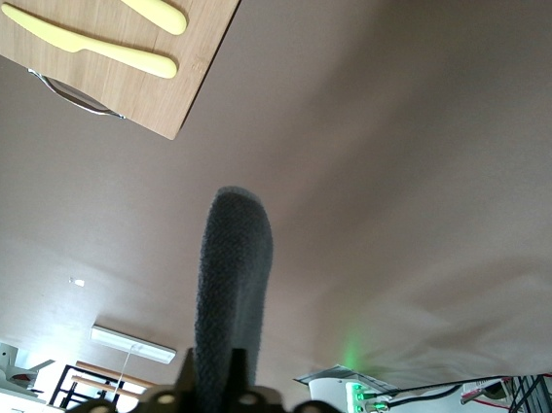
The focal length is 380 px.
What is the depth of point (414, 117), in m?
0.387
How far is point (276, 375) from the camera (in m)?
1.069
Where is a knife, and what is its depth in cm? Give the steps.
Location: (68, 41)
Edge pixels: (11, 18), (175, 74)
Apparent size = √((175 - 11)² + (74 - 18)²) = 173 px
True size ≈ 16.8 cm
Distance = focal length × true size / apparent size = 380 × 16.8 / 173 = 36.9 cm
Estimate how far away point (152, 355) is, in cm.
108.3
